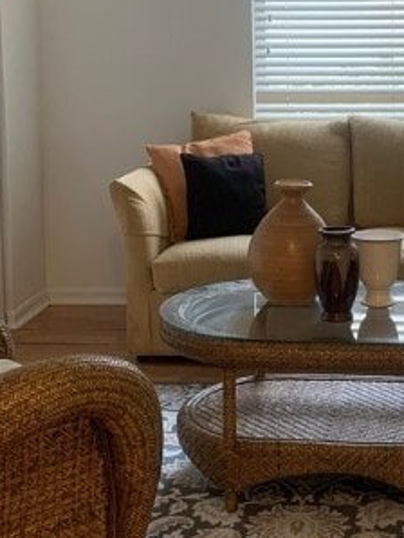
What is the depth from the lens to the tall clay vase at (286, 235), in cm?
297.7
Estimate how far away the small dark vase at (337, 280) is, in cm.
288.3
